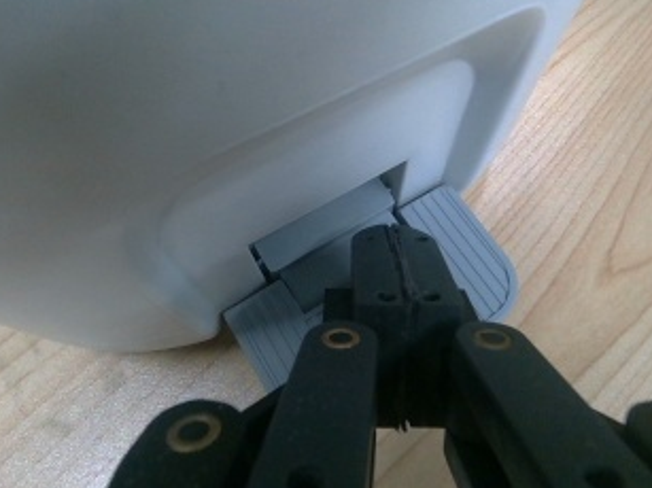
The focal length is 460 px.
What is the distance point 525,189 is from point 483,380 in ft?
0.302

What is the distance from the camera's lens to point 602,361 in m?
0.116

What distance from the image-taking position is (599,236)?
0.425 ft

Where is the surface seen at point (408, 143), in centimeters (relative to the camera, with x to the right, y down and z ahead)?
(1.5, -1.8, 8.3)

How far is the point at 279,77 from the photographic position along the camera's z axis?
0.182ft

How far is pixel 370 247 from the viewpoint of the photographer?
0.301ft

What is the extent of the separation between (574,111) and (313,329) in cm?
12.6

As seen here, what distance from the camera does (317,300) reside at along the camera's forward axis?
0.095 m

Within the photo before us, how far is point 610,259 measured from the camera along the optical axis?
12.6cm

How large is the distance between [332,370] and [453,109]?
60mm

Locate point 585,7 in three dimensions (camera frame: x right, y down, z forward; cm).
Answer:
(9.7, -8.9, 16.7)

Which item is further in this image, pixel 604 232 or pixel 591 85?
pixel 591 85

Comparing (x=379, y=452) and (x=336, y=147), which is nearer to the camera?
(x=336, y=147)

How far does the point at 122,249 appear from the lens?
7.0 cm

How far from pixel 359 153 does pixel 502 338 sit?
0.037m

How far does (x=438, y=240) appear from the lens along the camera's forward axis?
0.100m

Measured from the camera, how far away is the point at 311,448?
0.168ft

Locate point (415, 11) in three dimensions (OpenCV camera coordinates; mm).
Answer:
(11, -29, 57)

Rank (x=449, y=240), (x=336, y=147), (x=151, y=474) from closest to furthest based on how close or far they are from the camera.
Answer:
(x=151, y=474)
(x=336, y=147)
(x=449, y=240)

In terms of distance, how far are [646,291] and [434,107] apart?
0.084 meters

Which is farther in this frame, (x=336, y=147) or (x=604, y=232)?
(x=604, y=232)

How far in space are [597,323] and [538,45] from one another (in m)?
0.078

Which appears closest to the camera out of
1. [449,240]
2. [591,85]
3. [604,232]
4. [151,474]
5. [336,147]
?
[151,474]
